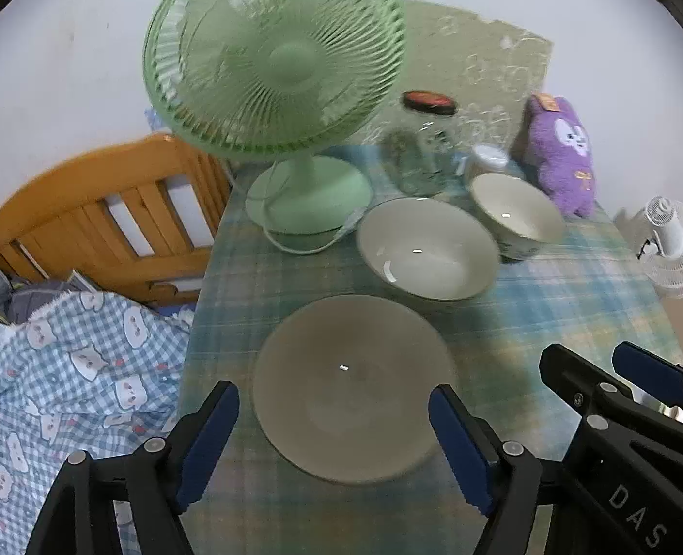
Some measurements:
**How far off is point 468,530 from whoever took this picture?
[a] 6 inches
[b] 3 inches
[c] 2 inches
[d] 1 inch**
a

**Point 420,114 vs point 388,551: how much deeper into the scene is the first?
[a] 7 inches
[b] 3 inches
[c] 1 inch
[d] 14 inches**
a

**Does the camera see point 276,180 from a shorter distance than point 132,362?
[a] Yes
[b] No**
a

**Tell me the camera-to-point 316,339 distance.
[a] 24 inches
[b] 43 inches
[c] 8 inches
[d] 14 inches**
c

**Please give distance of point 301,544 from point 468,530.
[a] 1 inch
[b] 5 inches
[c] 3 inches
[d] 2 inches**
b

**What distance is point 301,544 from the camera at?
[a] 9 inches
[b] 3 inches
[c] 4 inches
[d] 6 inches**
d

